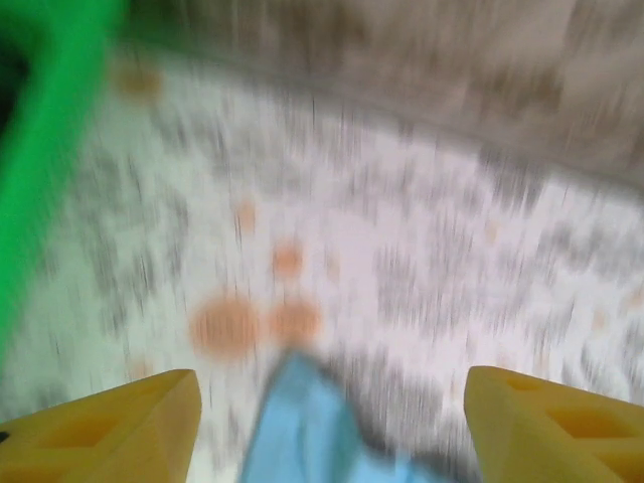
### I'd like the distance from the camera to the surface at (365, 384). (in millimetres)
247

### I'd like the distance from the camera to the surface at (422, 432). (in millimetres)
251

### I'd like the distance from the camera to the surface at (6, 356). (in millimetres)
208

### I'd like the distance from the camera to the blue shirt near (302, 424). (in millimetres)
236

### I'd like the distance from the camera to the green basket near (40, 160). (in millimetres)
137

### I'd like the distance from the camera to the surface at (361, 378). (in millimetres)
247

